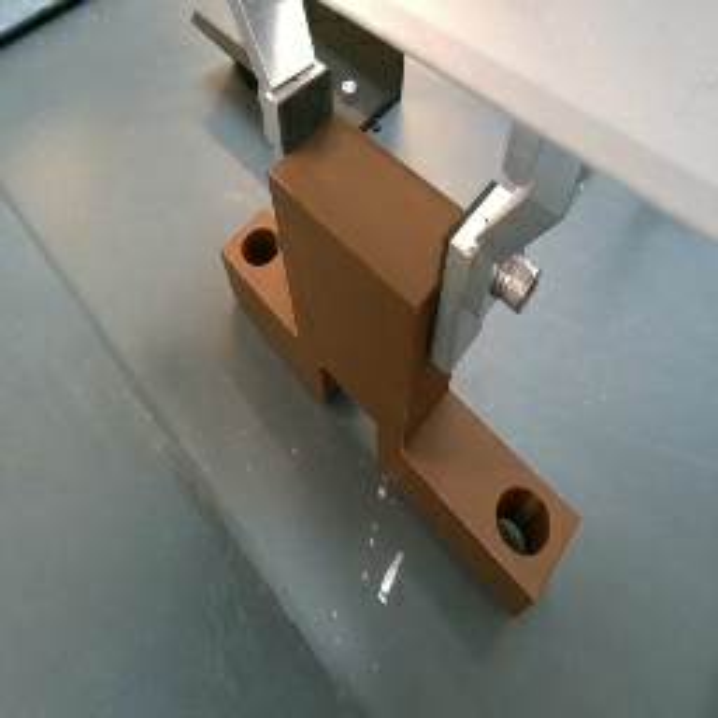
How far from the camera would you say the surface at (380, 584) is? 18.4 centimetres
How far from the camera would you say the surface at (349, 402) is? 21.9 centimetres
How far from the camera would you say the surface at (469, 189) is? 27.7 centimetres
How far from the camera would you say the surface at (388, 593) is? 18.3 centimetres
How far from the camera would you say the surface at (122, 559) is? 15.1 centimetres
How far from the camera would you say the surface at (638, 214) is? 26.6 centimetres
